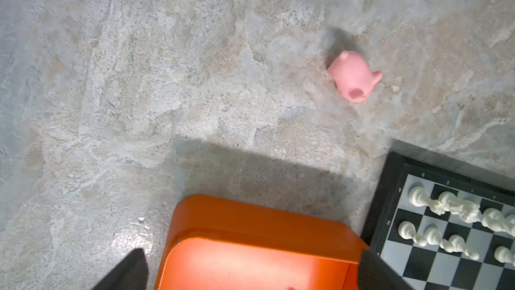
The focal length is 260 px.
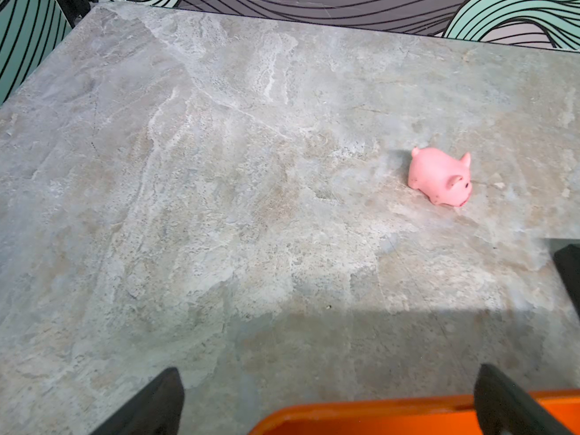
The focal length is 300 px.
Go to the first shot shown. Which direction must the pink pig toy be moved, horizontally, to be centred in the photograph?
Left

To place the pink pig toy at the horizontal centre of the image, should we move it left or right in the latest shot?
Left

